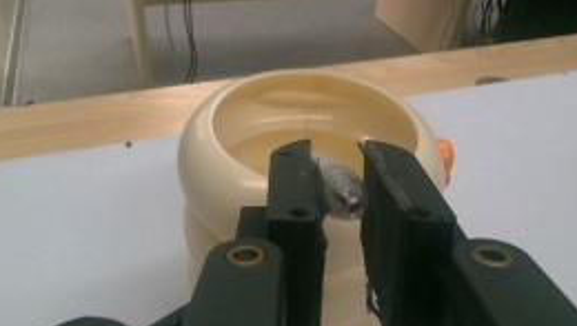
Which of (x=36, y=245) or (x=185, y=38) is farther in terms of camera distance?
(x=185, y=38)

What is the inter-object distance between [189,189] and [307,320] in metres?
0.10

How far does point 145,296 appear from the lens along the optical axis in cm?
23.0

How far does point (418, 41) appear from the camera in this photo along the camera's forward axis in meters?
1.88

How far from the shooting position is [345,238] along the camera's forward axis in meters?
0.15

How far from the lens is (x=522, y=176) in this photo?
1.071 ft

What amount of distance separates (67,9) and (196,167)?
2.14 metres

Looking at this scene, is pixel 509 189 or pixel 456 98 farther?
pixel 456 98

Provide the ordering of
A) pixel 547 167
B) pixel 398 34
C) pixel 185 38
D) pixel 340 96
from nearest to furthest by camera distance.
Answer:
1. pixel 340 96
2. pixel 547 167
3. pixel 185 38
4. pixel 398 34

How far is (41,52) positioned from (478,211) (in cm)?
176.6

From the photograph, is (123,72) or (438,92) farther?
(123,72)

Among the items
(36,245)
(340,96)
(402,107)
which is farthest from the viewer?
(36,245)

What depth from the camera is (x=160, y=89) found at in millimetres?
420

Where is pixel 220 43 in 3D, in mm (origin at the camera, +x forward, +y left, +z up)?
(1790, 251, 443)

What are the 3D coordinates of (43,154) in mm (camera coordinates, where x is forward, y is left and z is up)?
(310, 159, 6)

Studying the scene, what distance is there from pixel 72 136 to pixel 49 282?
0.516ft

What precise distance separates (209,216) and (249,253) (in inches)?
3.70

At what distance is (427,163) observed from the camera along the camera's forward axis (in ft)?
0.56

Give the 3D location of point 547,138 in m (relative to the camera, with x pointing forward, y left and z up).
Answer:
(0.367, -0.198, 0.019)

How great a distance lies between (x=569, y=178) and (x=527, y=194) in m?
0.04

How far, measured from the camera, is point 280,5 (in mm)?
2126

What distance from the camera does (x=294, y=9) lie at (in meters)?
2.11

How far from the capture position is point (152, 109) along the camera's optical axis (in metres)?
0.40
